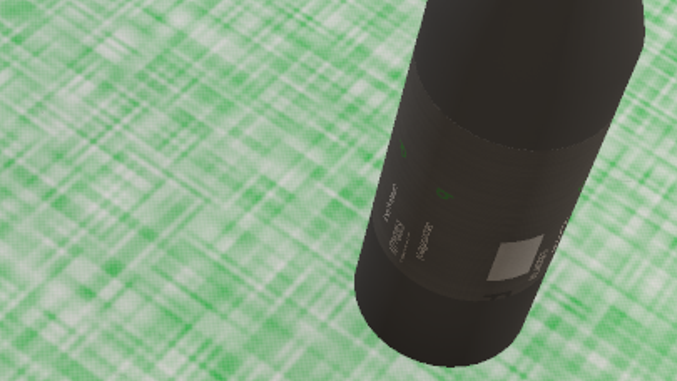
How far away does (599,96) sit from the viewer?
0.408 meters

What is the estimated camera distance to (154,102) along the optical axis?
0.560 meters

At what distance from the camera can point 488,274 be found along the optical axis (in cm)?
46.8

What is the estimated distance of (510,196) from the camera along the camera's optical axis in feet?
1.431

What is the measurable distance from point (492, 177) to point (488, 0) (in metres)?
0.058

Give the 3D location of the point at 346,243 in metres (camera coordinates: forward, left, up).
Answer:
(0.535, -0.003, -0.018)

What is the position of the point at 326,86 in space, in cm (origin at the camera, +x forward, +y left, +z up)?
(57.7, 0.4, 3.9)

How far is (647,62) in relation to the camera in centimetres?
60.7

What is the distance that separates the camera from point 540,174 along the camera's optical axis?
1.409 ft

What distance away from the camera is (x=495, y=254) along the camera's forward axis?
45.9cm

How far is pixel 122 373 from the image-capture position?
1.618ft

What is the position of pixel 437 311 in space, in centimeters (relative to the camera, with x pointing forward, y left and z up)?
(48.6, -3.1, -3.8)

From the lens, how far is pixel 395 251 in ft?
1.572
